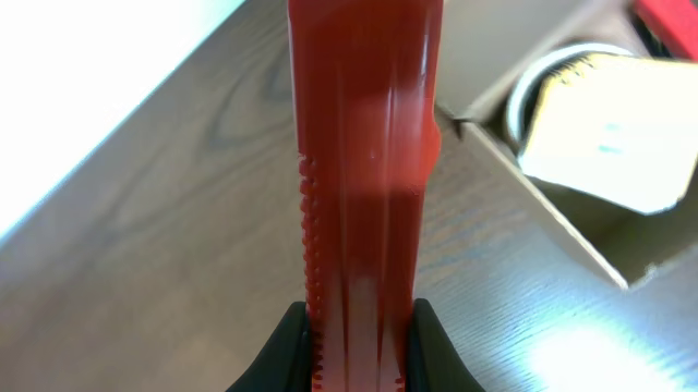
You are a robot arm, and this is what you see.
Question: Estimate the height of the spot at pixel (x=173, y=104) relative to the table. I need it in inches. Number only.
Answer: 0.0

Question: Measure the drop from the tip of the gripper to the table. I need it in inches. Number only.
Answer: 9.5

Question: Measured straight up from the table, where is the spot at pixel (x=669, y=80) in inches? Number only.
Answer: 4.0

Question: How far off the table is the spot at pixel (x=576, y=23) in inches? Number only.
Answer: 3.9

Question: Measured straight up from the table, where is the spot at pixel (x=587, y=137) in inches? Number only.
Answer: 4.0

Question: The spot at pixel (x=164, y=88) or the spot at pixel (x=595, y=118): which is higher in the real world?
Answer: spot at pixel (x=595, y=118)

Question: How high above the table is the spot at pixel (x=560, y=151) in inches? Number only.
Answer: 4.1

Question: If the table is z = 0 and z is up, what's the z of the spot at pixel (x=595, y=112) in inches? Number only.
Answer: 4.0

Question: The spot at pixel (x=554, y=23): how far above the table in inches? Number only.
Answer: 3.6

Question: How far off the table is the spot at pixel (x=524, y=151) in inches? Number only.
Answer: 4.0

